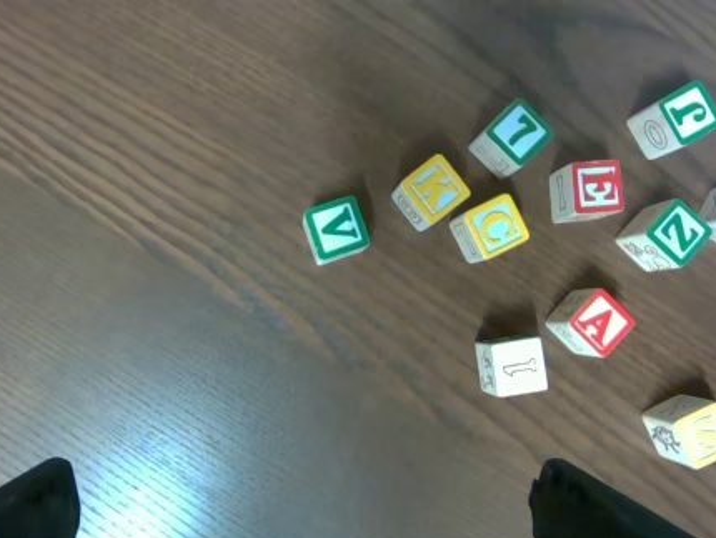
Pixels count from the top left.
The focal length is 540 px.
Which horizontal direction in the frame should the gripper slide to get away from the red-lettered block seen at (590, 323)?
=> Left
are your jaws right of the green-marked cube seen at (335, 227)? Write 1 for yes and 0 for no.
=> 0
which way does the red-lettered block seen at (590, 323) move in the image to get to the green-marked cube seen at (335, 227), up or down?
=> Up
